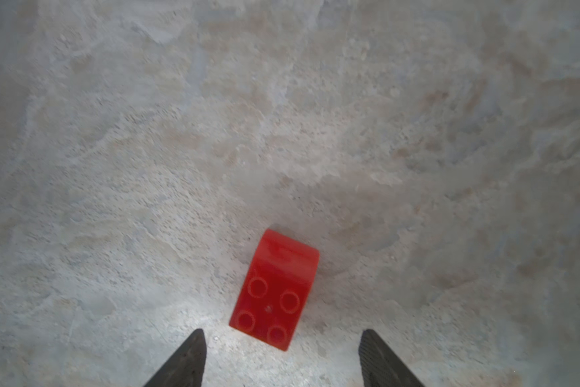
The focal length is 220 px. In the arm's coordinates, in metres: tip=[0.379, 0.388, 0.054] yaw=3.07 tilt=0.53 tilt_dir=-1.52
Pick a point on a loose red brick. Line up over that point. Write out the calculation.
Loose red brick: pixel (274, 290)
Spot straight below the gripper: (286, 326)
Gap right in the image ≈ -0.006 m
Gap up in the image ≈ 0.017 m
Image right, in the arm's axes = (cos(yaw), sin(yaw)) = (cos(3.07), sin(3.07)) = (-0.997, 0.072)
Image up, in the arm's axes = (-sin(yaw), cos(yaw)) = (-0.072, -0.997)
Move = gap right × image right + gap up × image up = -0.006 × (-0.997, 0.072) + 0.017 × (-0.072, -0.997) = (0.005, -0.017) m
Target = tip + move = (0.379, 0.388) + (0.005, -0.017) = (0.384, 0.371) m
Length of the move = √(0.005² + (-0.017)²) = 0.018 m
Lined up before the move (within 0.02 m)? 0.018 < 0.02, so yes
